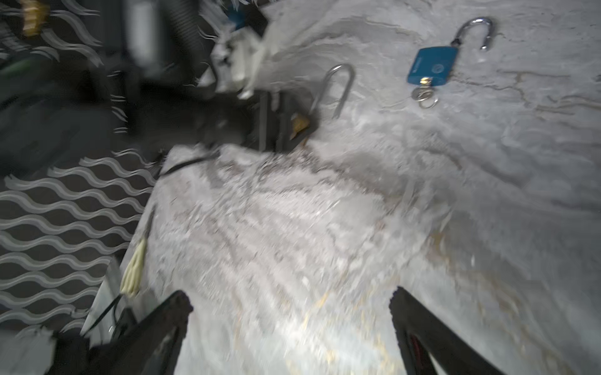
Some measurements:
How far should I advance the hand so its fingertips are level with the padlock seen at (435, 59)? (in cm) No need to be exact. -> Approx. 19cm
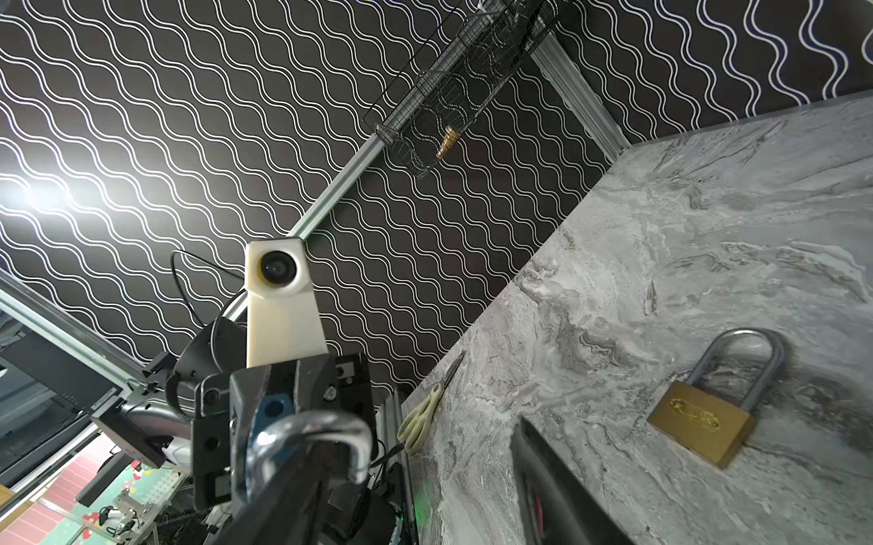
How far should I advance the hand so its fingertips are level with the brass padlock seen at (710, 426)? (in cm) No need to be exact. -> Approx. 10cm
